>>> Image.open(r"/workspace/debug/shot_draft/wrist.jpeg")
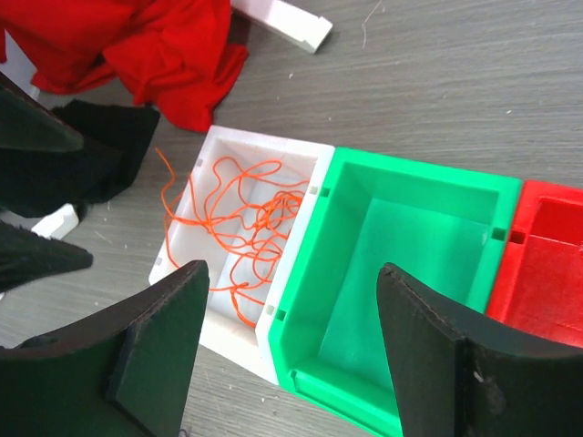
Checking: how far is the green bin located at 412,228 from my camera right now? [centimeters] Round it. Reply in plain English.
It's roughly 32 centimetres from the lens.
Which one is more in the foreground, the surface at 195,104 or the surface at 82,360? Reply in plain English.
the surface at 82,360
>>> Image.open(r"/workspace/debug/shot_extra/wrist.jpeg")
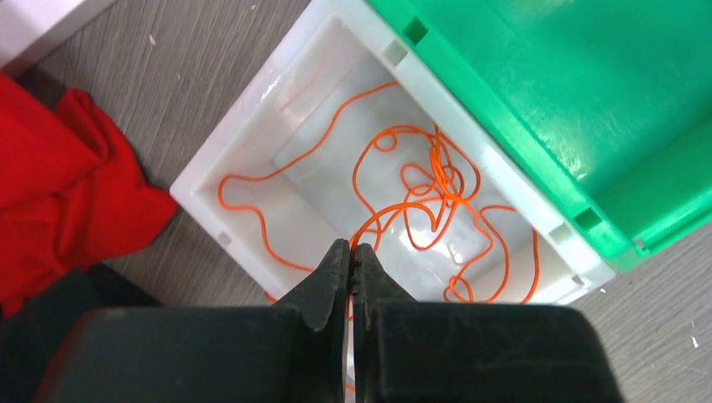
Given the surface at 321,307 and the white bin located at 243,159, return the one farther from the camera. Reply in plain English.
The white bin located at 243,159, it's more distant.
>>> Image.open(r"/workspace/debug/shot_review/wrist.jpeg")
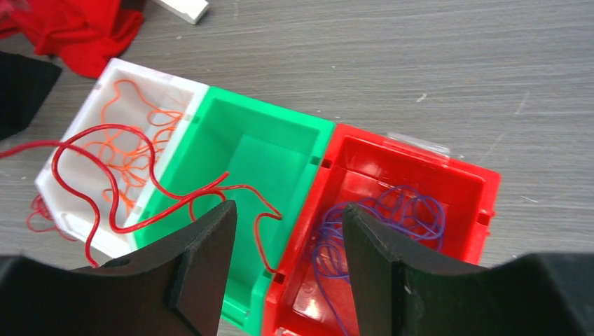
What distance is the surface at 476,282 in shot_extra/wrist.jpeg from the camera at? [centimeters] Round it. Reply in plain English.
About 22 centimetres.
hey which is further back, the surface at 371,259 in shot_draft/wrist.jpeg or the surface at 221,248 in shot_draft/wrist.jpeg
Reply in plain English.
The surface at 221,248 in shot_draft/wrist.jpeg, it's more distant.
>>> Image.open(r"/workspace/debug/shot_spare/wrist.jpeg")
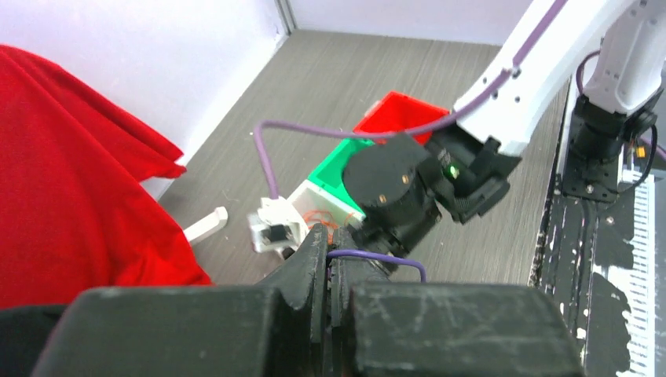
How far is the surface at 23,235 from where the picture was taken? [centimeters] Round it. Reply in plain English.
Around 42 centimetres.
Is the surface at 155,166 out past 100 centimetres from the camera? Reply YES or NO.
NO.
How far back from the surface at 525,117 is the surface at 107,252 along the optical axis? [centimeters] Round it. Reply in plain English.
26 centimetres more distance.
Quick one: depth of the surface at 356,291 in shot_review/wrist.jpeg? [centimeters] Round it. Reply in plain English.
The camera is 12 centimetres from the surface at 356,291 in shot_review/wrist.jpeg.
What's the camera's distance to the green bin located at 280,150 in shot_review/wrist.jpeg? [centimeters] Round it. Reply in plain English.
It's roughly 32 centimetres from the lens.
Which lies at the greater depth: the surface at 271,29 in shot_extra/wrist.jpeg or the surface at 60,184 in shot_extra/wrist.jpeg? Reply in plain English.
The surface at 60,184 in shot_extra/wrist.jpeg, I'd say.
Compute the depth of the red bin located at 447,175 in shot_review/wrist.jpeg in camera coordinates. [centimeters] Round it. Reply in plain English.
About 22 centimetres.
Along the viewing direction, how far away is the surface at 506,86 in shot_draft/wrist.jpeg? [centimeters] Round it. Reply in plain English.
Its depth is about 32 centimetres.
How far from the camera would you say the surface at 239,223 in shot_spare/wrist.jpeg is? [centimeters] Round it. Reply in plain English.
It's roughly 64 centimetres from the lens.
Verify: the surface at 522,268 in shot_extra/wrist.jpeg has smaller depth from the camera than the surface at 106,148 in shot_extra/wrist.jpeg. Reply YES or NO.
YES.
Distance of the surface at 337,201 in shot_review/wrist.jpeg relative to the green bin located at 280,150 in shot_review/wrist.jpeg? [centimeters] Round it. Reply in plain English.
The distance is about 8 centimetres.
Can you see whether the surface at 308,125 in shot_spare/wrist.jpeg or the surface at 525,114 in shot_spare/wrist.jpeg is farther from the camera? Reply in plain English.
The surface at 308,125 in shot_spare/wrist.jpeg lies farther out.
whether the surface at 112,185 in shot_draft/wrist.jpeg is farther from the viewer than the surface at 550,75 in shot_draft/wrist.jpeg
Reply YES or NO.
YES.
